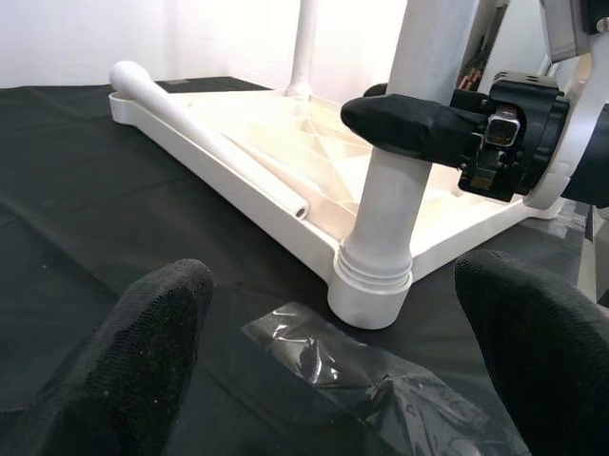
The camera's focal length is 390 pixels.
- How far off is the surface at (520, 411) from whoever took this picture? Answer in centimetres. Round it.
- roughly 8cm
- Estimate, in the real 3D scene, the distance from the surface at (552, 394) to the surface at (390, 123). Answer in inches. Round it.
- roughly 6in
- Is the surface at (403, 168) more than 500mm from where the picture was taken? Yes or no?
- no
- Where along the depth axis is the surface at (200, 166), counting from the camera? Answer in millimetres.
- roughly 429mm
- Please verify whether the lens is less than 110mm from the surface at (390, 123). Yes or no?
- no
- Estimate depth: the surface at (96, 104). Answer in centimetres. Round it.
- roughly 60cm
